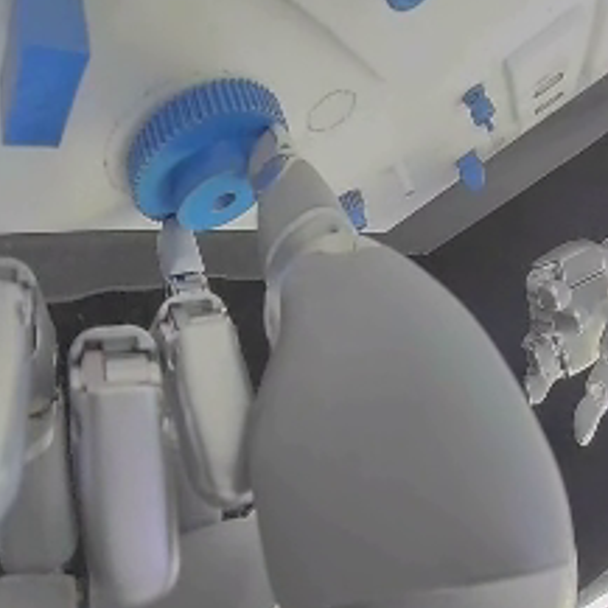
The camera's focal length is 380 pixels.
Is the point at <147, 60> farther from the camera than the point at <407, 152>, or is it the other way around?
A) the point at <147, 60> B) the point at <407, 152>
B) the point at <407, 152>
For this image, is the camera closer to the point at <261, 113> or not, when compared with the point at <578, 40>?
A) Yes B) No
A) Yes
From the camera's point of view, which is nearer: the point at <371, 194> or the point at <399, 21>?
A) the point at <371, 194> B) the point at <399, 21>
B) the point at <399, 21>
